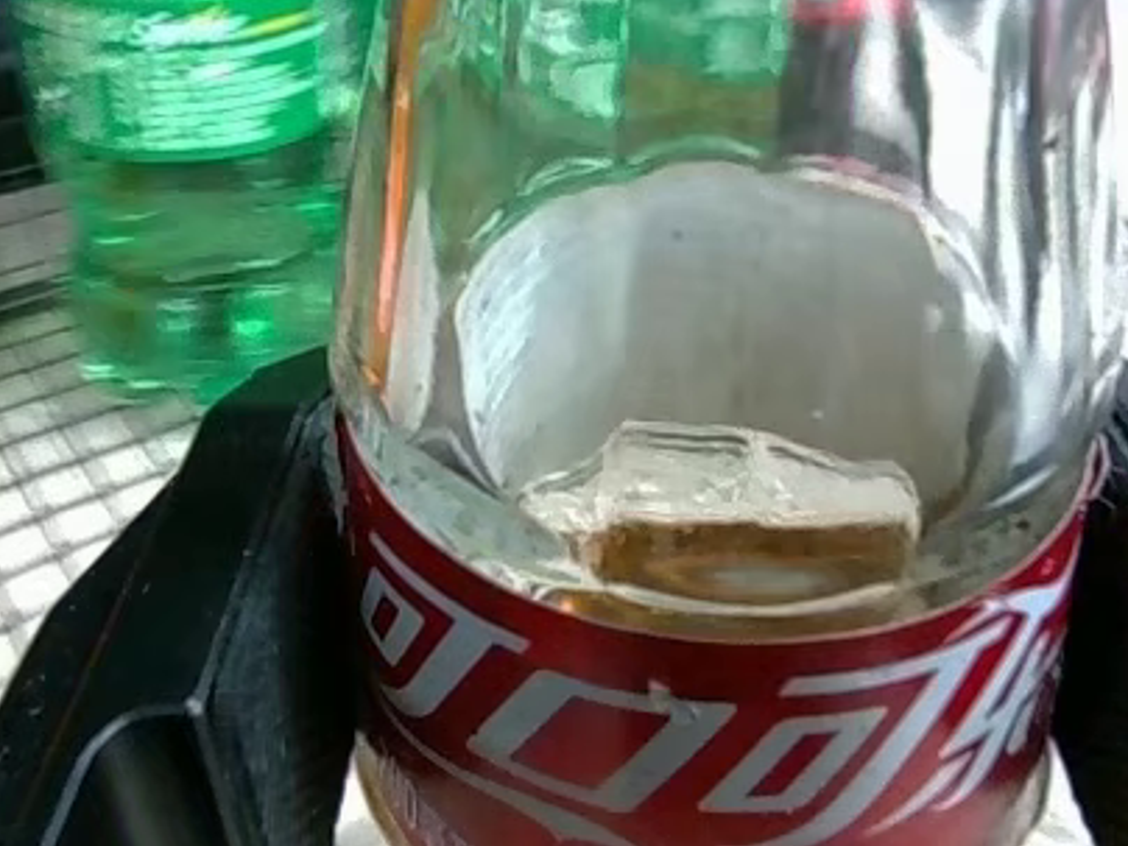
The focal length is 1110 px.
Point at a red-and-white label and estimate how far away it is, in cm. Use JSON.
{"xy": [621, 791], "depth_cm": 6.2}
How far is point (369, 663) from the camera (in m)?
0.07
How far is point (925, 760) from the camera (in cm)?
6.2
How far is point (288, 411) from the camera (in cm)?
7.6
